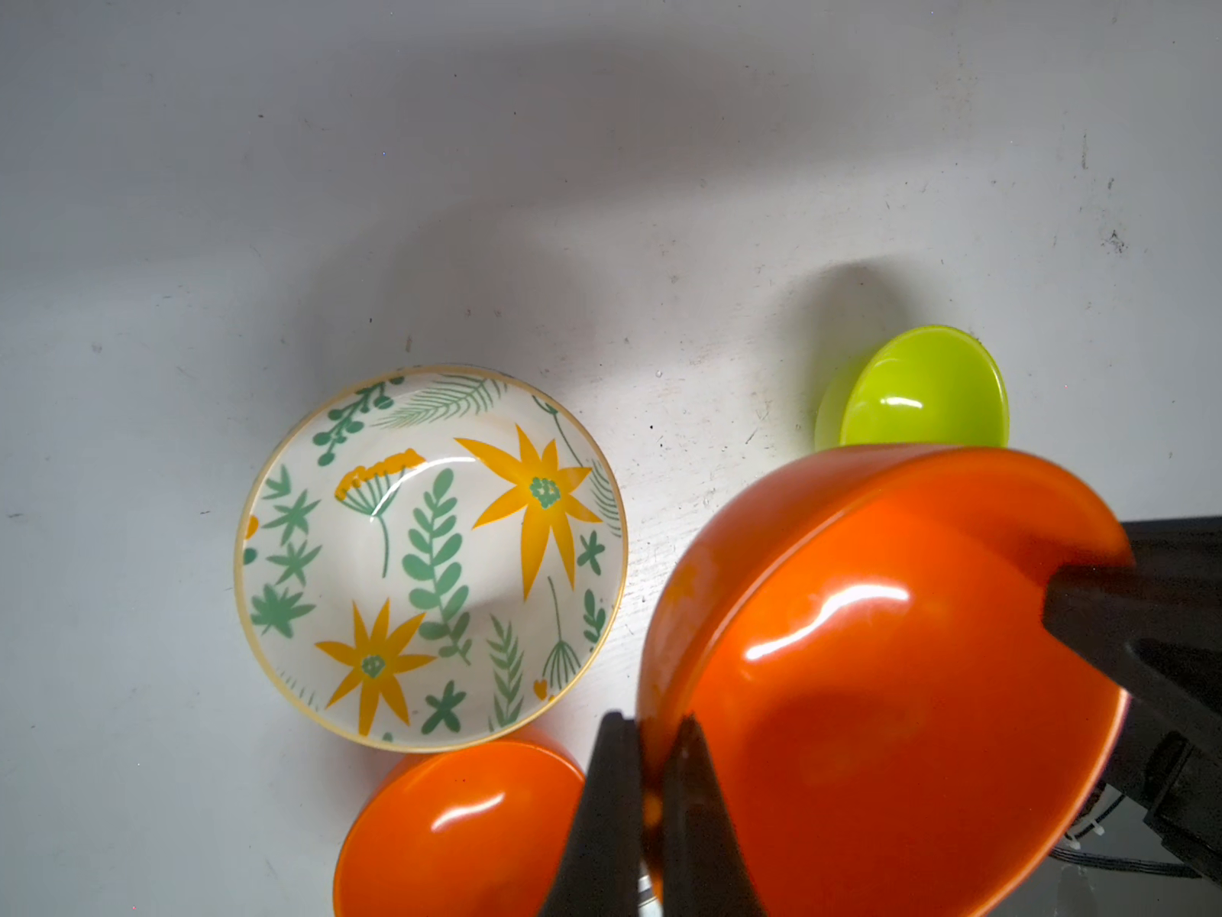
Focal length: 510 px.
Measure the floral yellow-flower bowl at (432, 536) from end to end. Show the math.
True size ~ 12.1 cm
Endpoints: (309, 416), (553, 701)
Size in the image = sqrt((553 - 309)**2 + (701 - 416)**2) = 375 px
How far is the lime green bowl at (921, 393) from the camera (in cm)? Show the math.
True size ~ 10.0 cm
Endpoints: (827, 388), (1003, 385)
Size in the image = sqrt((1003 - 827)**2 + (388 - 385)**2) = 176 px
Distance from the camera = focal length * true size / size in the image = 510 * 10.0 / 176 = 29.0 cm
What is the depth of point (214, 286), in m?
0.217
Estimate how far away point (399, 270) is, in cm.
23.8
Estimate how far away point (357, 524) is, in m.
0.197
